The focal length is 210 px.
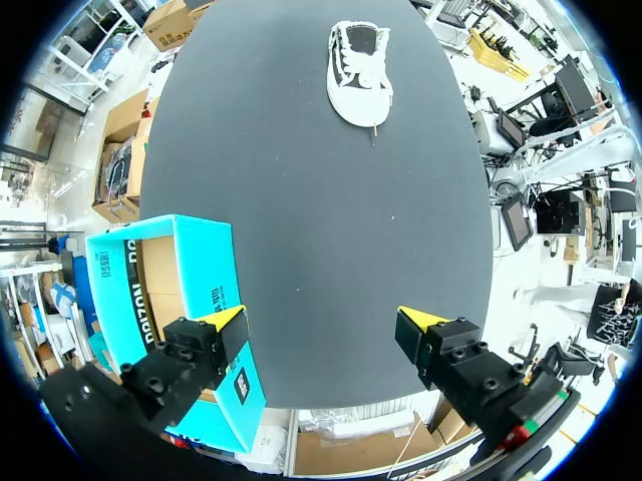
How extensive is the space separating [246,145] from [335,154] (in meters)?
0.146

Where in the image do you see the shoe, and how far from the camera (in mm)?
[362,69], 240 mm

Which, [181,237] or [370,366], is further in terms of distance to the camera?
[370,366]

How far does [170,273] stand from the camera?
0.985ft

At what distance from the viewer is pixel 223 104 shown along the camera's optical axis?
0.306 metres

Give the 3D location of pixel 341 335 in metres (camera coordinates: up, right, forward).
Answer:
(-0.162, 0.030, 0.314)

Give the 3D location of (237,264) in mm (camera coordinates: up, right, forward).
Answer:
(-45, -133, 309)

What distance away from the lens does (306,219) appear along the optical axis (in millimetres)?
312

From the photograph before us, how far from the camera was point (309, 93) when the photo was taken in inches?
12.21

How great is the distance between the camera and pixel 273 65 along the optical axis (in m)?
0.307

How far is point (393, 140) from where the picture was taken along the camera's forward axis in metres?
0.315

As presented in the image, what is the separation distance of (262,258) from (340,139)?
0.221 meters

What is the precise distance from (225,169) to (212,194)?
0.046 meters

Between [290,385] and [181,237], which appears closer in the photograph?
[181,237]

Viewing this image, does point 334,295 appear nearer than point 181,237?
No

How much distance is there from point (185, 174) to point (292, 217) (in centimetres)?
21.3

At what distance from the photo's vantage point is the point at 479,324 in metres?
0.323

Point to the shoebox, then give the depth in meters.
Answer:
[171, 300], 0.300 meters

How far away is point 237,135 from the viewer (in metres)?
0.307
